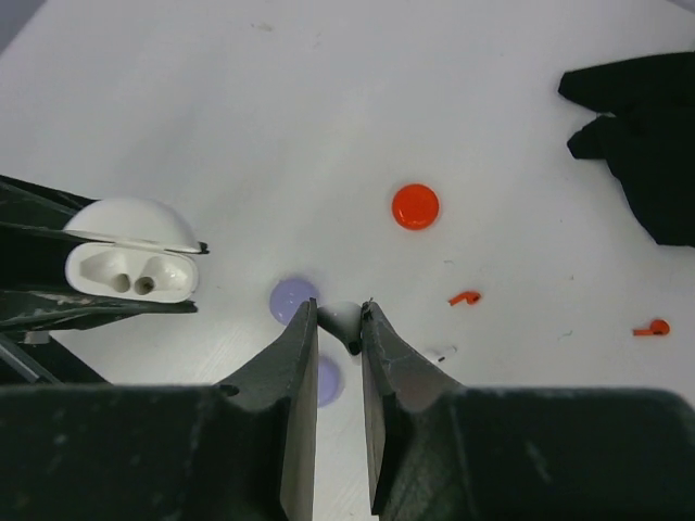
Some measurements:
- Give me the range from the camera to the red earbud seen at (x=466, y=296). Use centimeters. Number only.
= 43.0
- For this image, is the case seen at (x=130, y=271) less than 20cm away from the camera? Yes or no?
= Yes
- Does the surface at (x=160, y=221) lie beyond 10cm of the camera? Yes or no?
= Yes
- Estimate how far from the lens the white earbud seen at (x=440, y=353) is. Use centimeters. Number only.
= 42.7
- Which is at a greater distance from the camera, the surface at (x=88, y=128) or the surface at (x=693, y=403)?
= surface at (x=88, y=128)
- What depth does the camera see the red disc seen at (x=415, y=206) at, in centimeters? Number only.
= 43.9
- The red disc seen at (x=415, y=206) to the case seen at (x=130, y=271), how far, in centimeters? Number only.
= 32.2
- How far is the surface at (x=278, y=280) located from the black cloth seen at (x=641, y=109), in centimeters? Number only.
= 40.4
